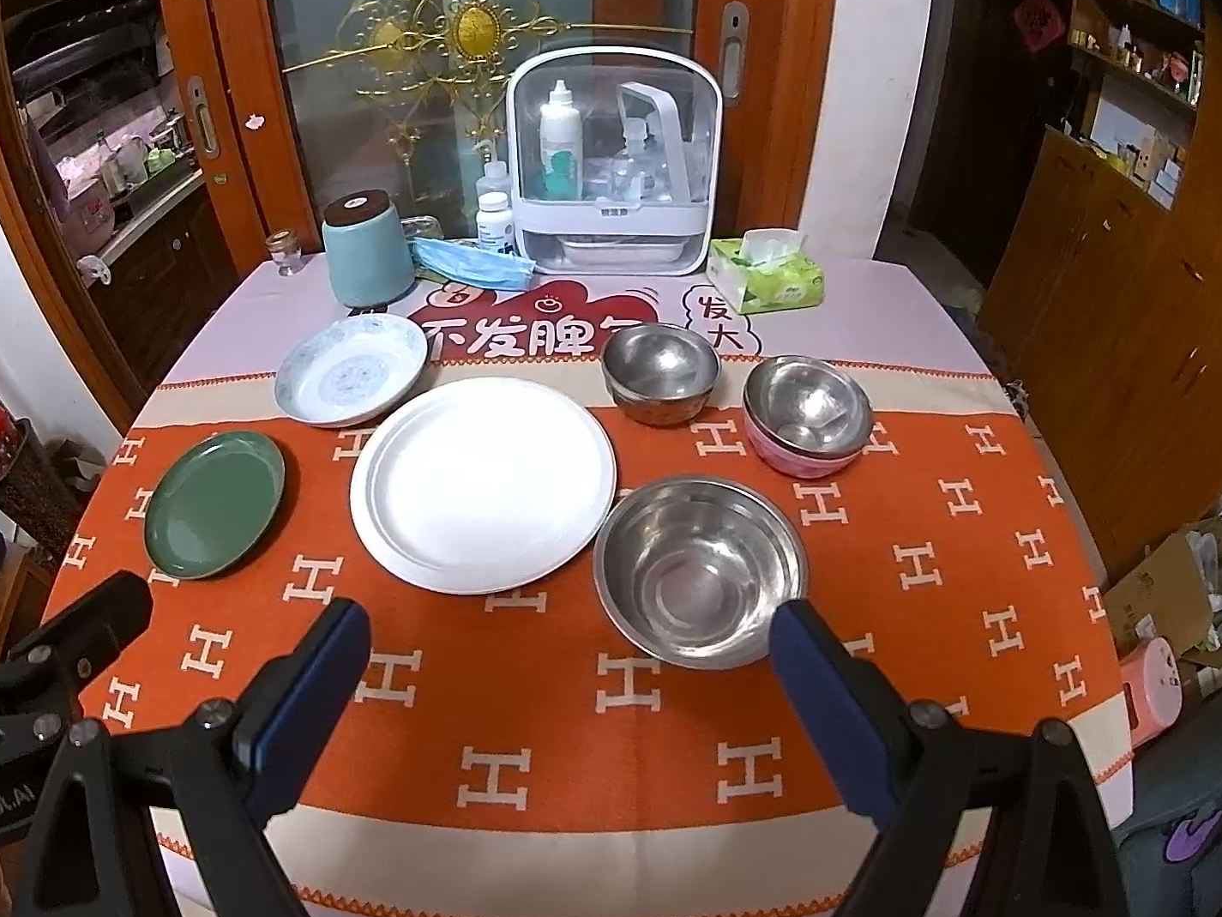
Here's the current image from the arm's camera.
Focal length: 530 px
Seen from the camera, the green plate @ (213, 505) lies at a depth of 17 in.
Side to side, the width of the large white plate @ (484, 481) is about 9 in.
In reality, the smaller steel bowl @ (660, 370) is 4 in wide.
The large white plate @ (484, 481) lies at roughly 18 in from the camera.
